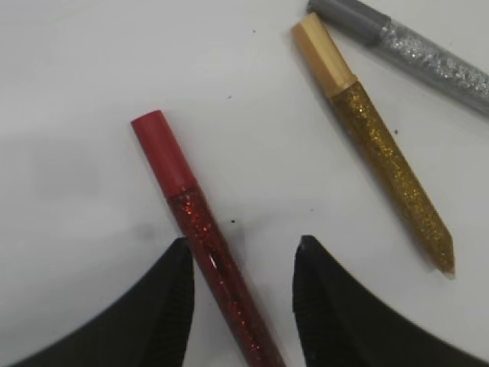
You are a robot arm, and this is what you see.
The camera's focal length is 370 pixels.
Compute the distance from the fingertips to the silver glitter glue pen seen at 401,50.
A. 21.6 cm
B. 10.4 cm
B. 10.4 cm
left/right + up/down from the gripper's centerline to the gold glitter glue pen seen at 374,141
A. 5.6 cm to the left and 1.9 cm up
B. 5.6 cm to the right and 1.9 cm up
B. 5.6 cm to the right and 1.9 cm up
How far is the red glitter glue pen seen at 202,238 laterally from where the fingertips are, in cm?
1.5 cm to the left
